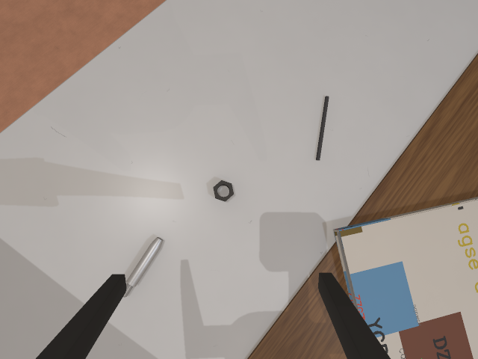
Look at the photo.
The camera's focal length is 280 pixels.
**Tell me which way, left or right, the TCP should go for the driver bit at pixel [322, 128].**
right

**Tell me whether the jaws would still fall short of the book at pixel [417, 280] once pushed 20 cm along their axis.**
No

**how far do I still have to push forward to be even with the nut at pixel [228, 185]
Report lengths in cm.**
11.0

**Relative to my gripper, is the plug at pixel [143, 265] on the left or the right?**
left

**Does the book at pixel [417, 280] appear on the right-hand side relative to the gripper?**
Yes

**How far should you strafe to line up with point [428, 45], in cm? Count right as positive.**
19.9

